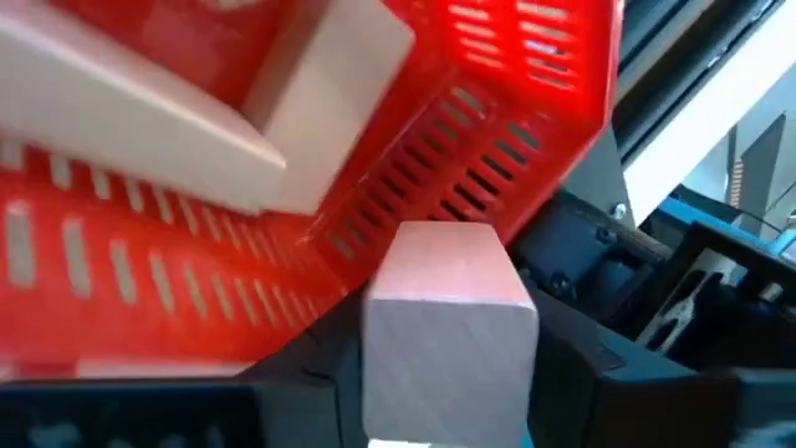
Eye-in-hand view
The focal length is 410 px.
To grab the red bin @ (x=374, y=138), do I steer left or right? Left.
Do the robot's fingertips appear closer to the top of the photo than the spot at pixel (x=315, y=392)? Yes.
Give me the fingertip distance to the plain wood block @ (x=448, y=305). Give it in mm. 37 millimeters.
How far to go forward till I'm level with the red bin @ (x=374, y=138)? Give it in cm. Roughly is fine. 6 centimeters.
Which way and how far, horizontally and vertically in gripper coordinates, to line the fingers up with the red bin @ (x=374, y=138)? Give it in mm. 23 millimeters to the left, 32 millimeters up.
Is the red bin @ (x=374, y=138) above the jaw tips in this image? Yes.
